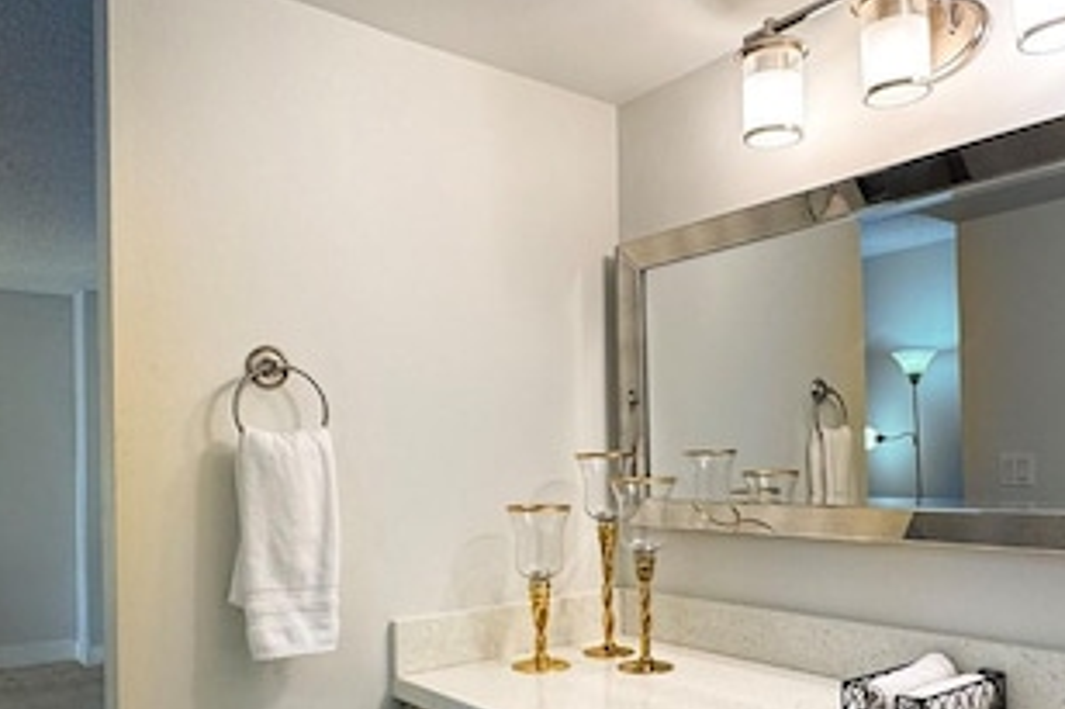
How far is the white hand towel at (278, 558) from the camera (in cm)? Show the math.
Opposite edges: (285, 430), (284, 660)
Physical size ≈ 38.7 cm
Size in the image = √((285 − 284)² + (660 − 430)²) = 230 px
Focal length ≈ 840 px
Distance from the camera = focal length × physical size / size in the image = 840 × 38.7 / 230 = 141.3 cm
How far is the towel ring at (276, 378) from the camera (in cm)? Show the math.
Opposite edges: (229, 405), (331, 405)
Physical size ≈ 17.9 cm
Size in the image = 331 − 229 = 102 px
Distance from the camera = focal length × physical size / size in the image = 840 × 17.9 / 102 = 147.4 cm
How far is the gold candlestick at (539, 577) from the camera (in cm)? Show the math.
Opposite edges: (538, 502), (538, 674)
Physical size ≈ 37.1 cm
Size in the image = 674 − 502 = 172 px
Distance from the camera = focal length × physical size / size in the image = 840 × 37.1 / 172 = 181.2 cm
